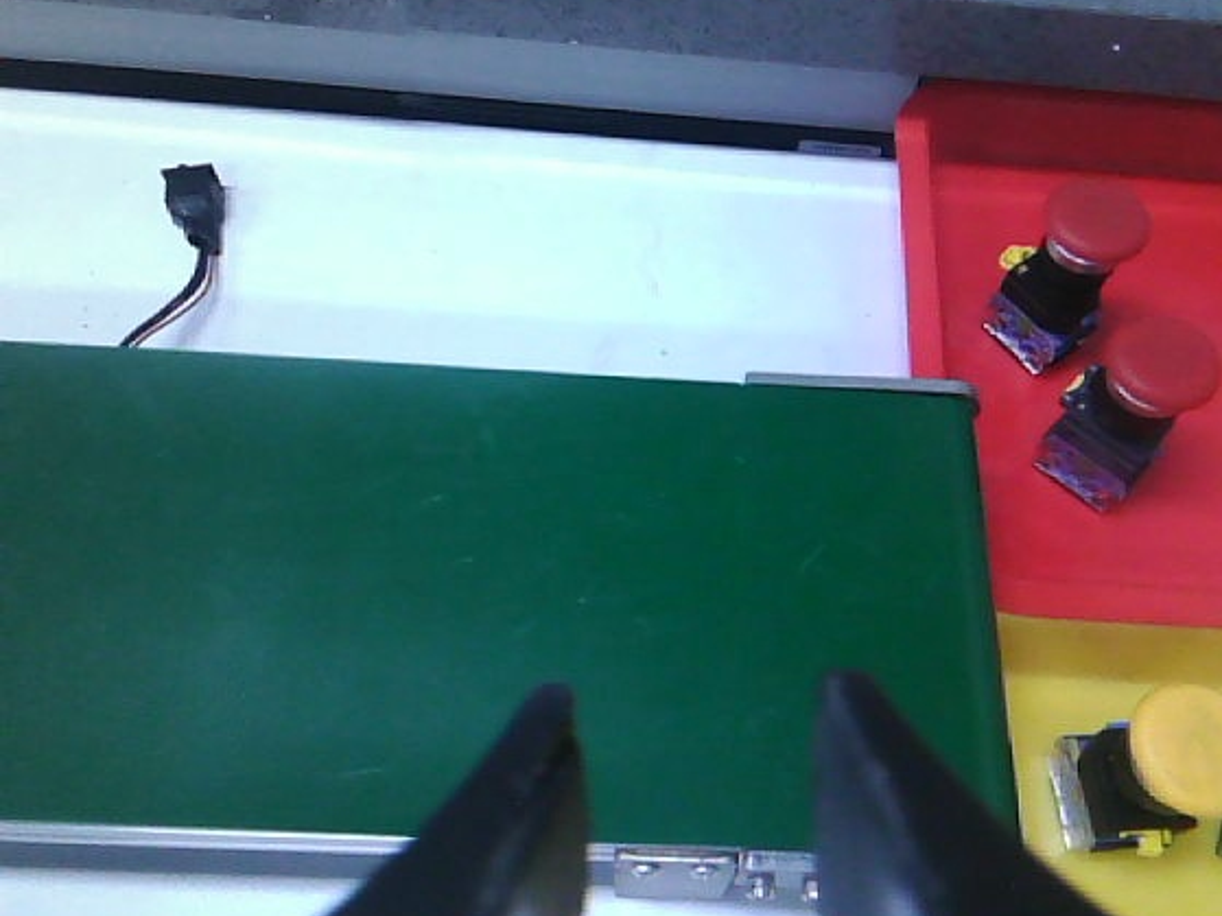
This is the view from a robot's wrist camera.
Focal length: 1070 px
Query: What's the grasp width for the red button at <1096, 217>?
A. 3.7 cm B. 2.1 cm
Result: A
